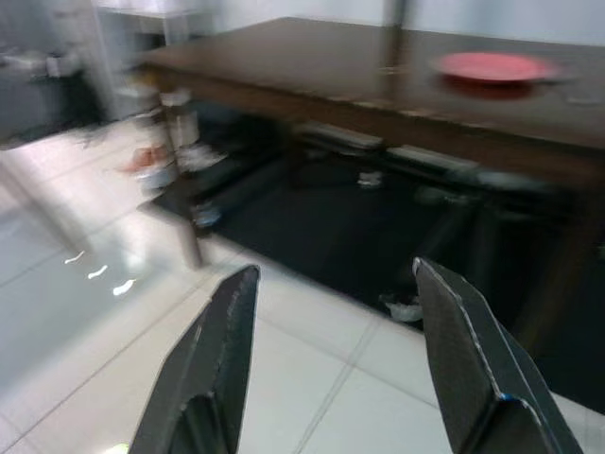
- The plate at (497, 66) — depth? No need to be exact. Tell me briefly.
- The camera is separated from the plate at (497, 66) by 784 millimeters.
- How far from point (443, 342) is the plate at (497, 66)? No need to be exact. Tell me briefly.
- The plate at (497, 66) and point (443, 342) sit about 860 millimeters from each other.
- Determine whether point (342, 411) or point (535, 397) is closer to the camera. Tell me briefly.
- Between point (535, 397) and point (342, 411), the nearer to the camera turns out to be point (535, 397).
